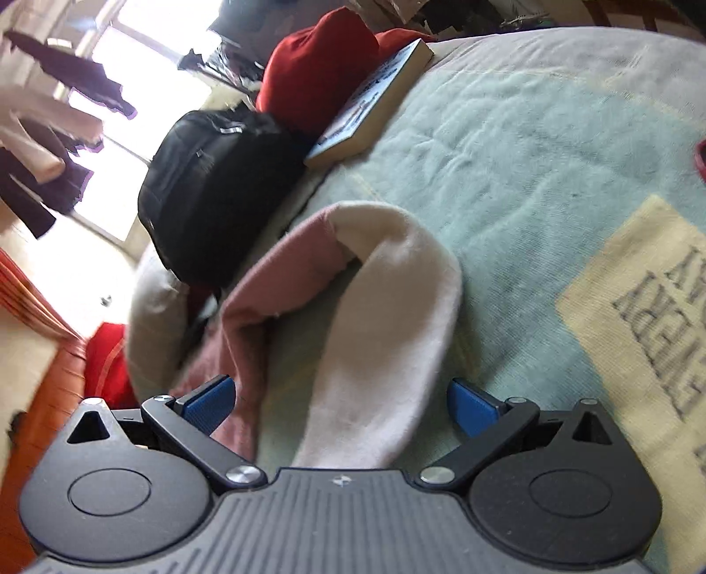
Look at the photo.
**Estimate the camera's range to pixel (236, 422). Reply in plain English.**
Relative to the camera, pixel (236, 422) sits at a depth of 24.9cm.

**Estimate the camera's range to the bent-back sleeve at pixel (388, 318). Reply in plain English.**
Relative to the camera, the bent-back sleeve at pixel (388, 318) sits at a depth of 16.9cm.

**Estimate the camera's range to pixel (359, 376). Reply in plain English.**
Relative to the camera, pixel (359, 376) sits at a depth of 17.2cm.

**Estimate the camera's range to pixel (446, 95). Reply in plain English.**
Relative to the camera, pixel (446, 95) sits at a depth of 29.1cm.

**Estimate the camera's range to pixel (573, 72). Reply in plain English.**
Relative to the camera, pixel (573, 72) sits at a depth of 15.1cm.

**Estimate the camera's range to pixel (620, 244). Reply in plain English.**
Relative to the camera, pixel (620, 244) sits at a depth of 9.7cm.

